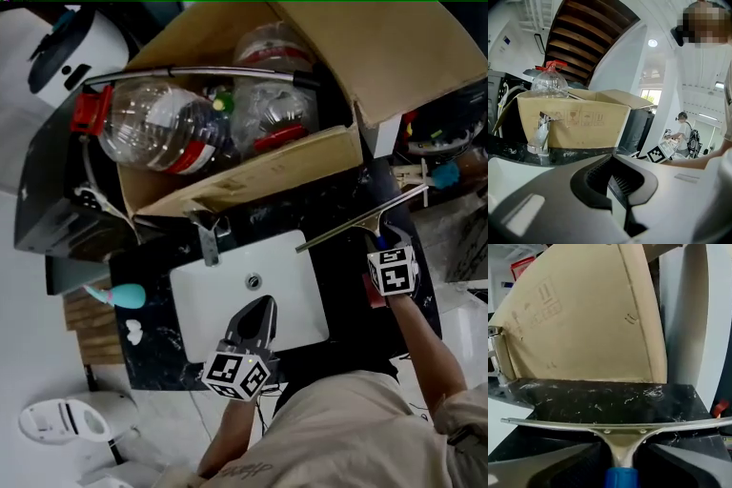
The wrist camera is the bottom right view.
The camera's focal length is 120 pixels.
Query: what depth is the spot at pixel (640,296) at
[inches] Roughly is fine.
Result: 7 in
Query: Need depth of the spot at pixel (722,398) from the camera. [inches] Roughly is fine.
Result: 18 in
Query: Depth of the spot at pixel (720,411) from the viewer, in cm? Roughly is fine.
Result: 47 cm
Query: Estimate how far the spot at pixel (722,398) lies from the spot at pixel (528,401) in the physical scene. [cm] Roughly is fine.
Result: 77 cm
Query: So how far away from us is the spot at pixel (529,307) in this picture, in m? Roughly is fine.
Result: 0.24 m
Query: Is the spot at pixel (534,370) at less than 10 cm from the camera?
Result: no
